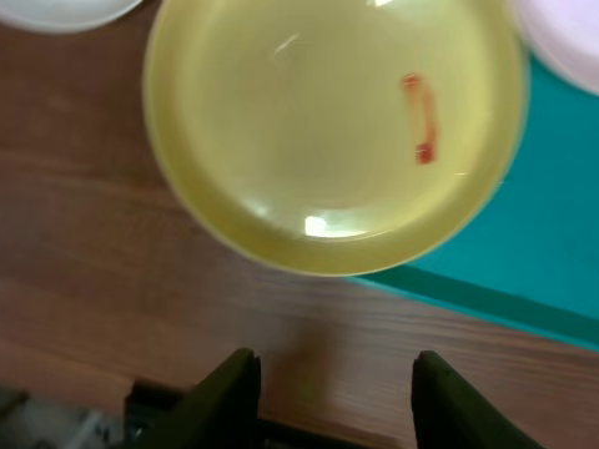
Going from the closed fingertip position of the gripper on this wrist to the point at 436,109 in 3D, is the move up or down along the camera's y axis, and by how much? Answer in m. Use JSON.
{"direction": "up", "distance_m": 0.097}

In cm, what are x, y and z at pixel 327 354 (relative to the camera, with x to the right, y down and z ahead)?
(2.3, 10.2, 31.7)

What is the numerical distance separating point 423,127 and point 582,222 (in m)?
0.114

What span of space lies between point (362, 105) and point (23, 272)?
29.8cm

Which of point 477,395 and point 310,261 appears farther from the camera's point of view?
point 310,261

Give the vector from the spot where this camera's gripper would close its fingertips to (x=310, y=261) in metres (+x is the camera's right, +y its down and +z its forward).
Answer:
(-0.001, -0.011, 0.164)

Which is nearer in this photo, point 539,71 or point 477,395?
point 477,395

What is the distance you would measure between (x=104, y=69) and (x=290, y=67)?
114 millimetres

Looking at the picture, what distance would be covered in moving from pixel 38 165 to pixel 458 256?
11.38 inches

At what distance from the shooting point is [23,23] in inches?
9.63

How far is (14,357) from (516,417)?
44.2 cm

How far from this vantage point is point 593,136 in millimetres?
206

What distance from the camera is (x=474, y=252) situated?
25.1 cm

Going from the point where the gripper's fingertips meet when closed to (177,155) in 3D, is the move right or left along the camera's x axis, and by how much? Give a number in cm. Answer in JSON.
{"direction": "left", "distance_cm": 7.5}

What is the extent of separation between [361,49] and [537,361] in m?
0.251

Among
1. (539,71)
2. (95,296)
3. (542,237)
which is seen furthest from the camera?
(95,296)

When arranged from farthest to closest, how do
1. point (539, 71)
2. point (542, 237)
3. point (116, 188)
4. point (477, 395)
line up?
point (116, 188), point (542, 237), point (539, 71), point (477, 395)

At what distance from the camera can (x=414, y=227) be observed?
24.4 centimetres

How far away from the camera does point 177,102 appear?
226 millimetres

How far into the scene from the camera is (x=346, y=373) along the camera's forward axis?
1.058 ft

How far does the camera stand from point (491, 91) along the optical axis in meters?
0.199

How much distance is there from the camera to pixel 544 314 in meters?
0.259

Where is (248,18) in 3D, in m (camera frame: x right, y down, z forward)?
(-0.026, -0.107, 0.213)

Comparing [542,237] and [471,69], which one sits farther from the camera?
[542,237]

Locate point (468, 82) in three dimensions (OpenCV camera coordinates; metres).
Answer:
(0.088, -0.074, 0.203)

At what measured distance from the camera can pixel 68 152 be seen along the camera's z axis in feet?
0.924

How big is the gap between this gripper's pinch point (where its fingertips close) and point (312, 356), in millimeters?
237
